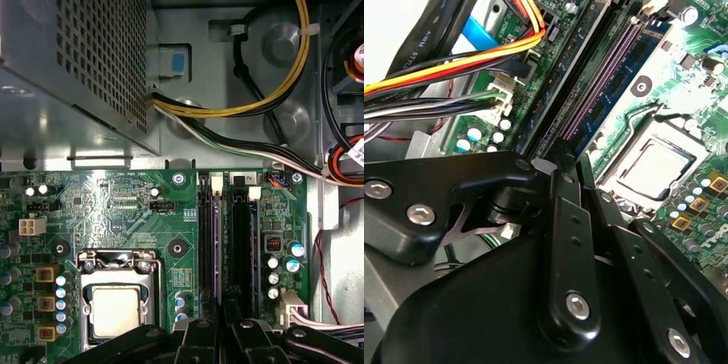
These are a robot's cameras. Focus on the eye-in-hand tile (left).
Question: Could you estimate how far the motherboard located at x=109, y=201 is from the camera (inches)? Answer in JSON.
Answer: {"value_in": 7.6}

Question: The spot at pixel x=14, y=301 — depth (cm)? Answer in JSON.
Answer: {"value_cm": 19.5}

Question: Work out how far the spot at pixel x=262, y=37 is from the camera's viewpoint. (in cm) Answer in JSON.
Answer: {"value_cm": 19.5}

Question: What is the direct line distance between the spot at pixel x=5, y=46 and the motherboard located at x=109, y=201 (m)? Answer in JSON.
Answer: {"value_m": 0.146}

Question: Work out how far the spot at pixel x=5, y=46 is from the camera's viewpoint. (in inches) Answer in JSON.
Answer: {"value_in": 2.0}

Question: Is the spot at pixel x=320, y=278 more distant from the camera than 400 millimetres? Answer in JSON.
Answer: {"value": false}

